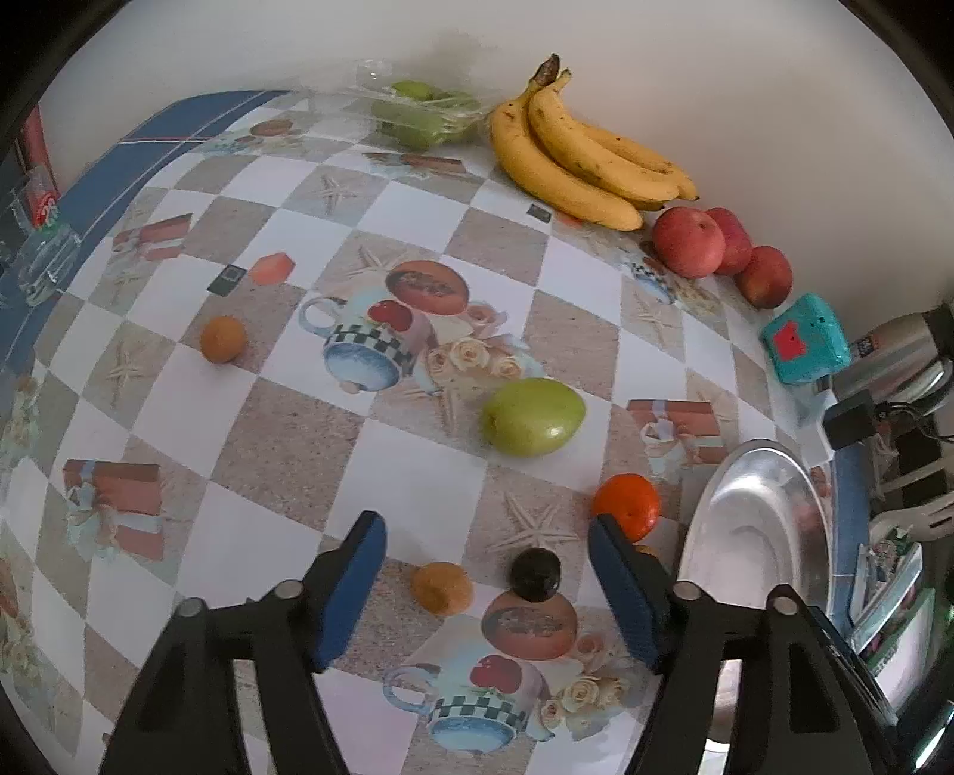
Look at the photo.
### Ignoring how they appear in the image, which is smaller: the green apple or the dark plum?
The dark plum.

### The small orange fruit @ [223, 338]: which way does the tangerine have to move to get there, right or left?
Left.

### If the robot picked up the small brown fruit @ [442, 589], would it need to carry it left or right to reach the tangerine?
Right.

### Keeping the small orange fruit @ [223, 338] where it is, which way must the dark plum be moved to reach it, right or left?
Left.

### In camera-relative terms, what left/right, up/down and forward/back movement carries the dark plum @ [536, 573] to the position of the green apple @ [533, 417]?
0.1cm left; 7.1cm up; 1.2cm forward.

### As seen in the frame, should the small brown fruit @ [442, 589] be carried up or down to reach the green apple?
Up.

